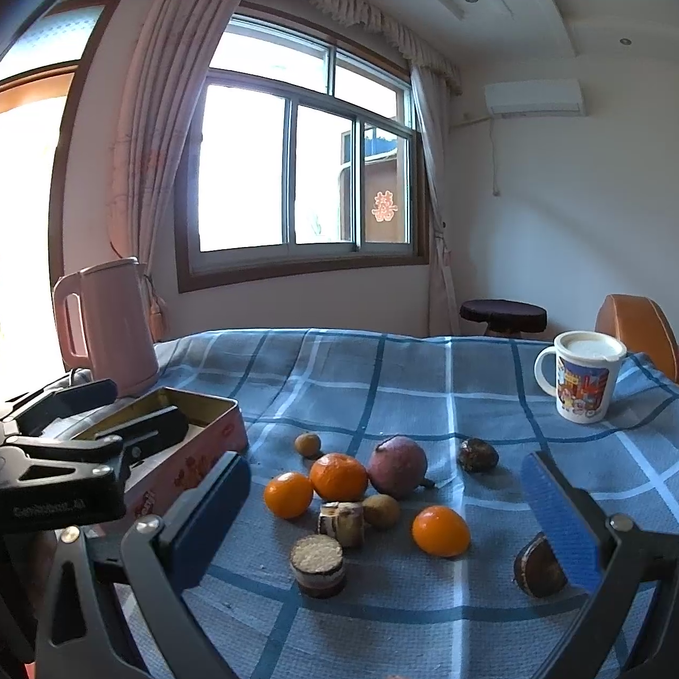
Is it true that the dark wrinkled fruit near (477, 456) is anywhere but the left half of the image? yes
Moving sideways, through which edge could the dark wrinkled fruit near (477, 456) leave the frame only after the longer trip: left or right? left
